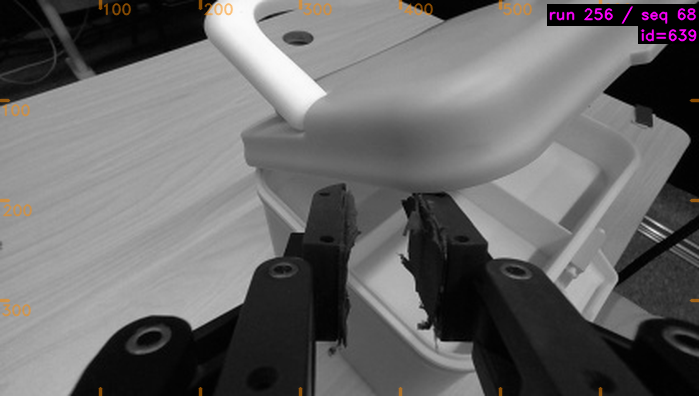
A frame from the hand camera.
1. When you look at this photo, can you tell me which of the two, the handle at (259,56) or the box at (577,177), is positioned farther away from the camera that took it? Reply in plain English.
For the handle at (259,56) versus the box at (577,177), the deeper object is the box.
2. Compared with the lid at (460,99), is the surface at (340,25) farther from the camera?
Yep.
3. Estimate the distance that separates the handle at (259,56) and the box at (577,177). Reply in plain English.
Going straight from the handle at (259,56) to the box at (577,177) covers 0.231 meters.
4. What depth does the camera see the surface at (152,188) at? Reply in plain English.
The surface at (152,188) has a depth from the camera of 0.355 meters.
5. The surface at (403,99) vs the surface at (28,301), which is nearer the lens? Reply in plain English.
When the surface at (403,99) and the surface at (28,301) are compared by distance to the camera, the closer is the surface at (403,99).
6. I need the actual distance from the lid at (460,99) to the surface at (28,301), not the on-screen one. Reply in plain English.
In the real scene, the lid at (460,99) and the surface at (28,301) are separated by 0.352 meters, point to point.
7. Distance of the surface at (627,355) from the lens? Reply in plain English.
The surface at (627,355) lies at roughly 0.060 meters from the camera.
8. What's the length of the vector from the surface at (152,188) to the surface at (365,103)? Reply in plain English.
A straight line from the surface at (152,188) to the surface at (365,103) would be 0.327 meters long.
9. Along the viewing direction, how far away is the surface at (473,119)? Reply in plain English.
From the viewpoint of this photo, the surface at (473,119) is 0.084 meters away.
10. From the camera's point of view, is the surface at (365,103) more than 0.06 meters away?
Yep.
